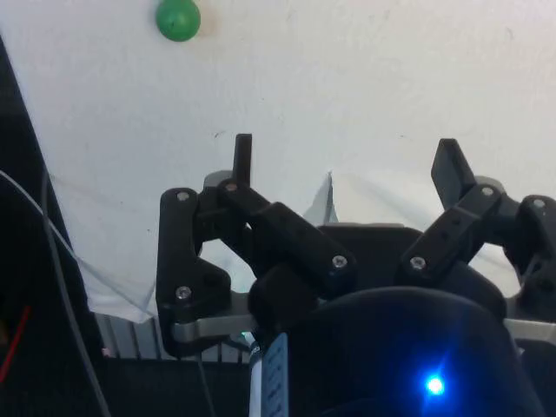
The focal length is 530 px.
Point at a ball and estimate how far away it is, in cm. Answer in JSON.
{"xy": [178, 19], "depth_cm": 50.6}
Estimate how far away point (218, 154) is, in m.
0.675
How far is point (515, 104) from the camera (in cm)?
61.8
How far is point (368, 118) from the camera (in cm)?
63.3
